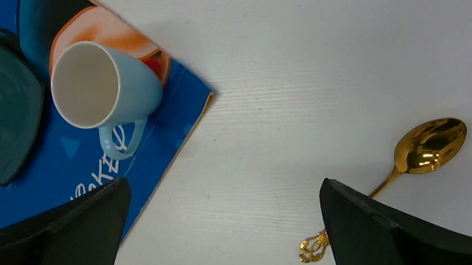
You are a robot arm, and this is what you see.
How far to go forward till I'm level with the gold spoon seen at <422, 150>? About 9.8 centimeters.
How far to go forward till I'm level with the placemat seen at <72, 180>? About 16.0 centimeters.
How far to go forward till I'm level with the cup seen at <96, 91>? About 17.8 centimeters.
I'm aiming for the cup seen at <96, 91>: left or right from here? Left.
